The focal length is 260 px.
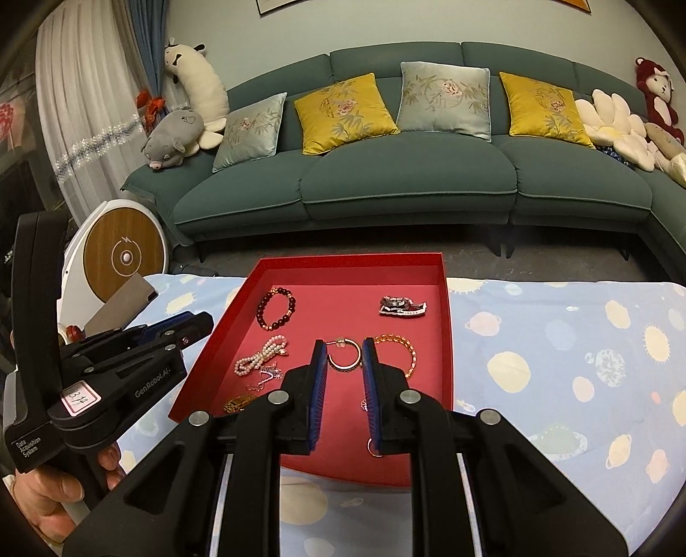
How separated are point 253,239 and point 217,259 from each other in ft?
0.73

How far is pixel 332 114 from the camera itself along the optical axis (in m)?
0.98

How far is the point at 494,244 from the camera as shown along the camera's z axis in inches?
34.54

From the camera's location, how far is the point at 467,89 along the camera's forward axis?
798 millimetres

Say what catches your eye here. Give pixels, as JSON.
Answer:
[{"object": "small ring", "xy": [372, 447]}, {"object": "pearl strand", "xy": [262, 355]}]

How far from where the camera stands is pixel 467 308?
275 millimetres

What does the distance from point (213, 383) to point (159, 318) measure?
22.4 centimetres

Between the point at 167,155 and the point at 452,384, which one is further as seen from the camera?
the point at 167,155

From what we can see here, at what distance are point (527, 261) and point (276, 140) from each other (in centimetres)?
120.2

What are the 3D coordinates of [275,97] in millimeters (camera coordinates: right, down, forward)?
(-354, -941, 1104)

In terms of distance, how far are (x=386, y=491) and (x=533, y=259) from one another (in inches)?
38.83

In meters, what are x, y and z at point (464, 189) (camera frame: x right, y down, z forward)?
(0.351, -0.257, 0.681)

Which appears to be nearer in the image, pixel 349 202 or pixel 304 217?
pixel 349 202

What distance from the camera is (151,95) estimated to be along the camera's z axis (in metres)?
1.03

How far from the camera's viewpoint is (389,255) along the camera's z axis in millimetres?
302

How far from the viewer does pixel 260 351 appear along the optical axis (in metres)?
0.27

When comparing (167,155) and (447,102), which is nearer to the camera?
(447,102)

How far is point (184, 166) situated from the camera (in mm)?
1095
